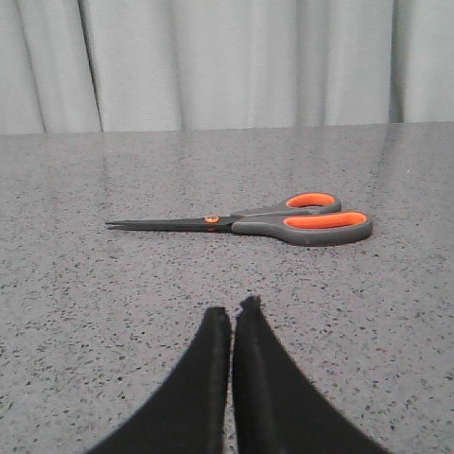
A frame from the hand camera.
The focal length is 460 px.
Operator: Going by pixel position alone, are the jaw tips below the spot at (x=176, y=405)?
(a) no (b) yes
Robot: a
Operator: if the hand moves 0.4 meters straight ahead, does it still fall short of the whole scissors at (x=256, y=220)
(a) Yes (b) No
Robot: b
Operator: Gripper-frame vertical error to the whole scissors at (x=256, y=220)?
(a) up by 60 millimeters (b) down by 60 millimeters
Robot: b
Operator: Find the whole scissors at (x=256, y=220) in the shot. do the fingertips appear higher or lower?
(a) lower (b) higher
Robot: a
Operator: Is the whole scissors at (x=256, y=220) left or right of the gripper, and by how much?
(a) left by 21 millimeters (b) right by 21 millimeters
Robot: b
